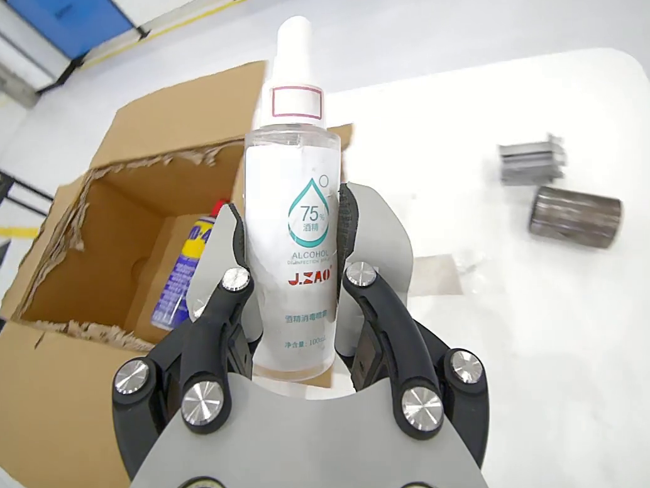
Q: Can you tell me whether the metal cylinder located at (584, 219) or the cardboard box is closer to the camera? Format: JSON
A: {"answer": "metal cylinder"}
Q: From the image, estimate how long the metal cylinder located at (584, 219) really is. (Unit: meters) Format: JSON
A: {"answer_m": 0.077}
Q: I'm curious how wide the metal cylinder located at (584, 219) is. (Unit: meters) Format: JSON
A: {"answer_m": 0.049}
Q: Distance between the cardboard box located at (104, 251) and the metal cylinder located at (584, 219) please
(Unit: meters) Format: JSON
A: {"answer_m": 0.615}
